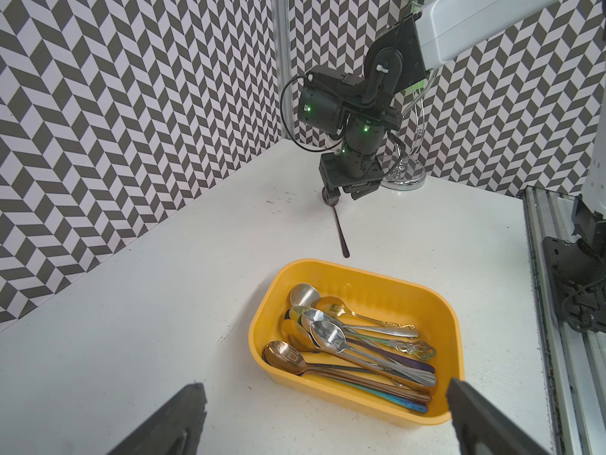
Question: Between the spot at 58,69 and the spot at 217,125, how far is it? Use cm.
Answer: about 29.6 cm

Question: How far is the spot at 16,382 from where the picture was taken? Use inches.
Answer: about 12.6 in

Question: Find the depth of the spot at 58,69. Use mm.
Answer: about 369 mm

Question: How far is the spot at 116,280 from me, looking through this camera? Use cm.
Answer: about 43.8 cm

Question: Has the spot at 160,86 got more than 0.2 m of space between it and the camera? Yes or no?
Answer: yes

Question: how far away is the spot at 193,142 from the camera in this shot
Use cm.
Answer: about 58.6 cm

